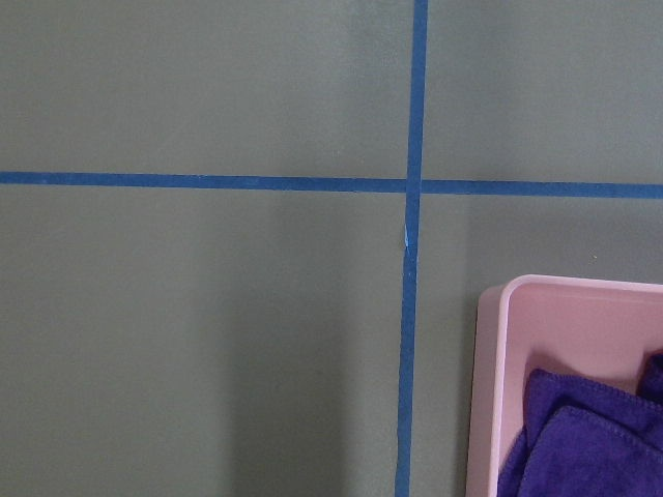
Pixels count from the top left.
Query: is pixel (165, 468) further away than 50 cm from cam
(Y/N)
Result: N
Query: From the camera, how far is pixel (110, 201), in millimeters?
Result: Its depth is about 372 mm.
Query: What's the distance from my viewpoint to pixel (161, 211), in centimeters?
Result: It's about 36.7 cm away.
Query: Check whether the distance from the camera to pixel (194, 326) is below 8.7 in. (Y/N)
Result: N
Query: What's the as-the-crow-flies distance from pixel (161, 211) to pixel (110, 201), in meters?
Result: Just about 0.042 m.
